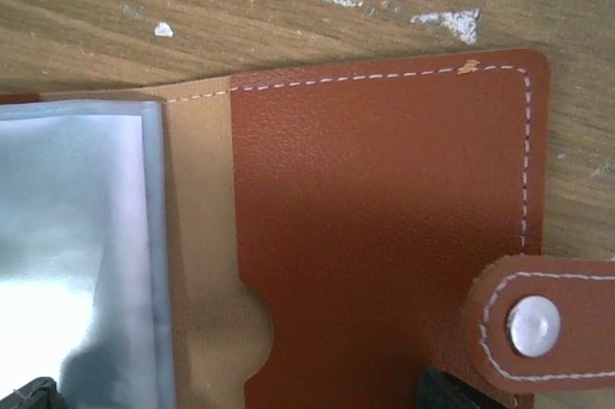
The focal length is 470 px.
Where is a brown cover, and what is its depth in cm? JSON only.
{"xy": [585, 287], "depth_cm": 7.9}
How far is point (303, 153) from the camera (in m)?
0.095
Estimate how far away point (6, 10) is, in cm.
11.0
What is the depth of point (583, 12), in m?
0.090
